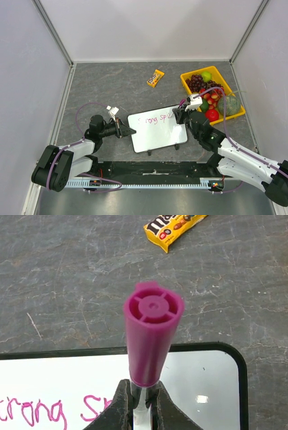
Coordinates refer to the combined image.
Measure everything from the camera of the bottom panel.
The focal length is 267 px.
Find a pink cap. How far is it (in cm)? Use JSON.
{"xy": [150, 337], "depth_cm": 6.1}
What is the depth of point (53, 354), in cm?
21.5
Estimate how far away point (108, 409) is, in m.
0.107
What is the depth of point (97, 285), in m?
0.432
